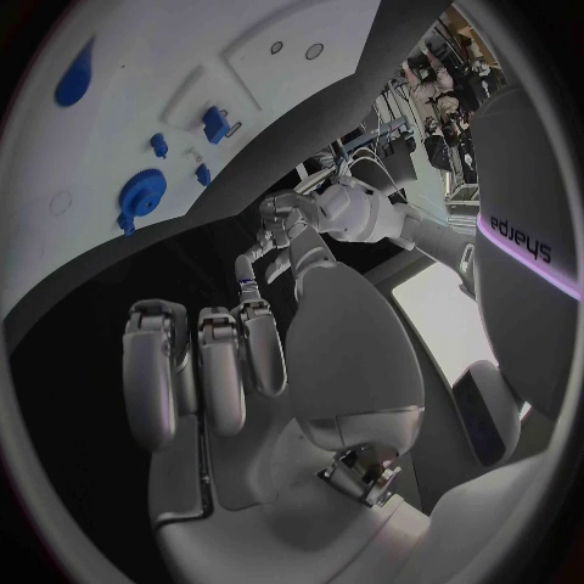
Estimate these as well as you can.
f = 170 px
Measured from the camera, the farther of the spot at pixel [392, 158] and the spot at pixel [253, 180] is the spot at pixel [392, 158].
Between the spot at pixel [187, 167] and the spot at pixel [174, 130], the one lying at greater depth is the spot at pixel [187, 167].
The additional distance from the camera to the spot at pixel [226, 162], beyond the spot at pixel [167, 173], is 88 millimeters.
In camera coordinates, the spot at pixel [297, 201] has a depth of 232 millimeters.
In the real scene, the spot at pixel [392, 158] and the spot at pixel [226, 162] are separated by 1408 millimeters, point to point.
